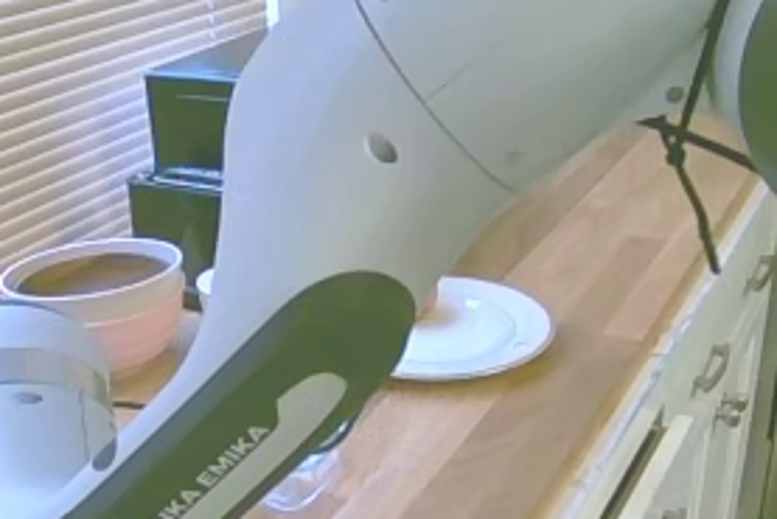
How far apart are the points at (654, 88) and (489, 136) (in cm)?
6.2
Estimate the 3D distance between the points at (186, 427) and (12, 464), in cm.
10.2
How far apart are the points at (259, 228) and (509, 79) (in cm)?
9.8
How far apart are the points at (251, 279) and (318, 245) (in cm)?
2.7
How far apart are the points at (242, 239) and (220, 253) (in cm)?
1.2
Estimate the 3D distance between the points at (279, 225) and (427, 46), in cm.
7.8
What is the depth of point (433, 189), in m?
0.381
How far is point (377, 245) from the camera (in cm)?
38.4
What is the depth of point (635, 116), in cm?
38.5
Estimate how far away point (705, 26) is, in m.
0.360
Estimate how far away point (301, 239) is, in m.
0.380
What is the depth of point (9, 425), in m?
0.471
